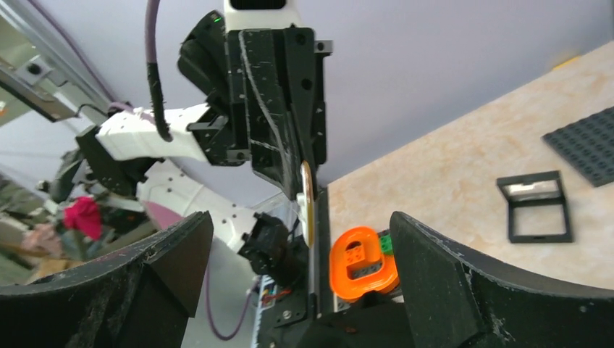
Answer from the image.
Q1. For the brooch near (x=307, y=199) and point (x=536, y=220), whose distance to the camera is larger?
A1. Point (x=536, y=220) is the farther one.

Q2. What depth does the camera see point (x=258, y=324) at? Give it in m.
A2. The camera is 0.577 m from point (x=258, y=324).

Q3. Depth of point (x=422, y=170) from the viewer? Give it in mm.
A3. It's roughly 630 mm from the lens.

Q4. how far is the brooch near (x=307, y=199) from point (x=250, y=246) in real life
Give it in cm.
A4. About 38.5 cm.

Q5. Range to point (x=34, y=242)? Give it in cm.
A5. It's roughly 246.9 cm from the lens.

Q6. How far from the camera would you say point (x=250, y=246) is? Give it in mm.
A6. I'd say 517 mm.

